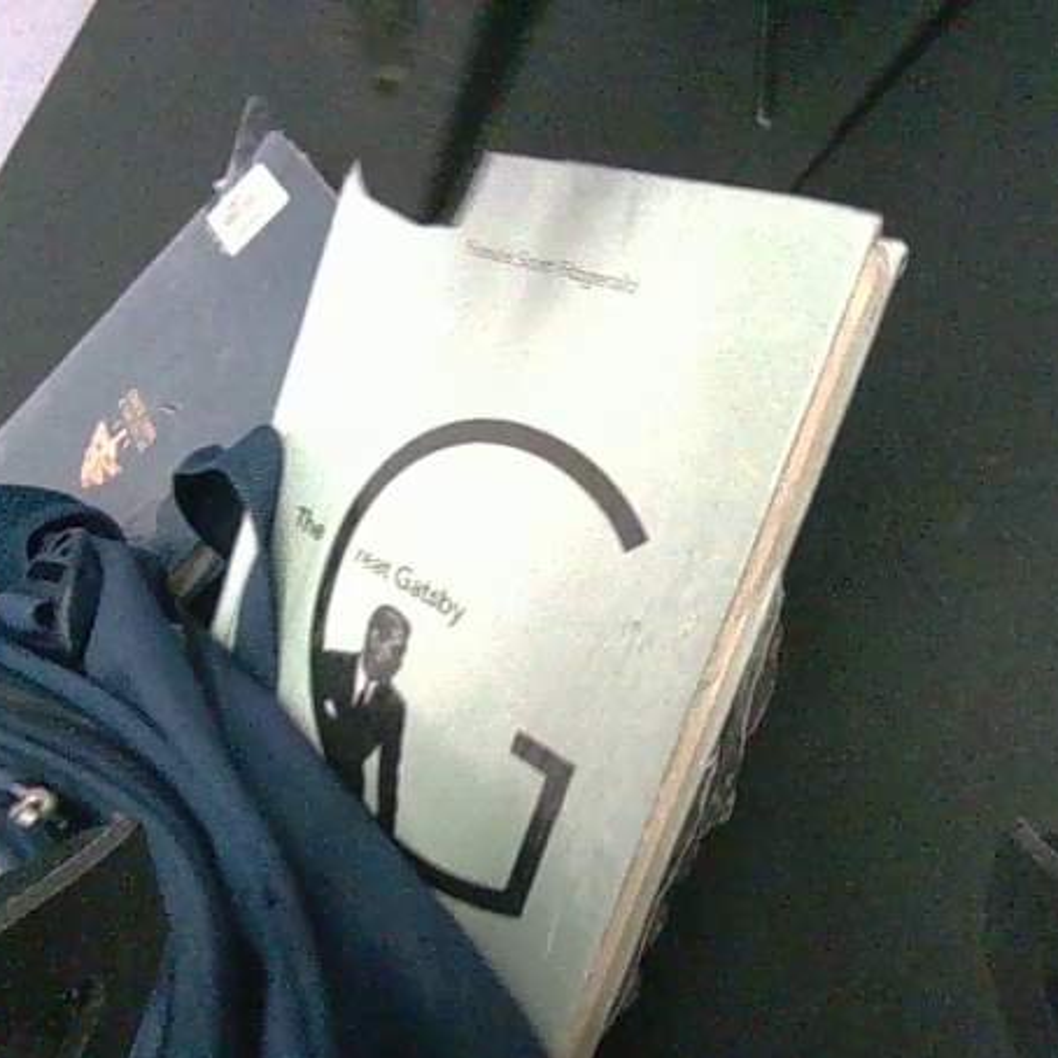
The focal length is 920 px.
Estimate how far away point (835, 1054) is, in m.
0.18
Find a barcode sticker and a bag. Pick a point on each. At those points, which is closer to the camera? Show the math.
Barcode sticker: pixel (257, 196), depth: about 36.1 cm
Bag: pixel (19, 681), depth: about 24.5 cm
Comparison: 24.5 < 36.1
Answer: bag
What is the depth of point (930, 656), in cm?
20.2
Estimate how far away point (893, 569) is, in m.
0.21
